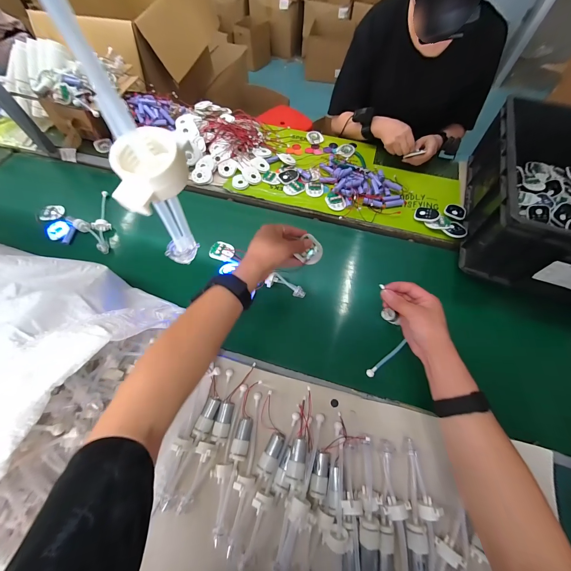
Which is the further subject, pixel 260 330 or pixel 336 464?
pixel 260 330

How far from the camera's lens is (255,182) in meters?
0.734

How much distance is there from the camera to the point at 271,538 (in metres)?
0.378

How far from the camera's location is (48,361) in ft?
1.002

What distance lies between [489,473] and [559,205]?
2.255 ft

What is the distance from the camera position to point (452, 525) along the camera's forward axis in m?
0.375

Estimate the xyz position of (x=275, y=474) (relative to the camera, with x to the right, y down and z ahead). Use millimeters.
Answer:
(-15, 297, 401)

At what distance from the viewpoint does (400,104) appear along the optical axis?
2.652 ft

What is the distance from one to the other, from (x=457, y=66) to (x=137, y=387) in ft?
3.578

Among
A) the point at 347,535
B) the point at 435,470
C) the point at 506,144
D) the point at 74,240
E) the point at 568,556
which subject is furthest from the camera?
the point at 74,240

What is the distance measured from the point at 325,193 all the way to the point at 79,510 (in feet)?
2.380

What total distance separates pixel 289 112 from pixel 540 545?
1.783 m

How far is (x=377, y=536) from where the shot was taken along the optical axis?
0.356 meters

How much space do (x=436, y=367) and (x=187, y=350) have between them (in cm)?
36.1

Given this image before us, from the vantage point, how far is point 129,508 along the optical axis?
0.204 metres

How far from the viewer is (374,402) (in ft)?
1.507

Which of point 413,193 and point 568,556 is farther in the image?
point 413,193

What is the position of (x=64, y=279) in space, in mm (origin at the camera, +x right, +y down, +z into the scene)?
(-417, -10, 483)

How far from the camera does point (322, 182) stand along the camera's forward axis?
0.732 meters

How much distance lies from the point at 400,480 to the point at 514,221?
0.475 metres

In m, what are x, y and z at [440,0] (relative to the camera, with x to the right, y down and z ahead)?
(0.325, -0.597, 0.536)

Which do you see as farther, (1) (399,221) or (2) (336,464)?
(1) (399,221)

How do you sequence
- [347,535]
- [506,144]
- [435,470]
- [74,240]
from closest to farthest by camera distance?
[347,535], [435,470], [506,144], [74,240]
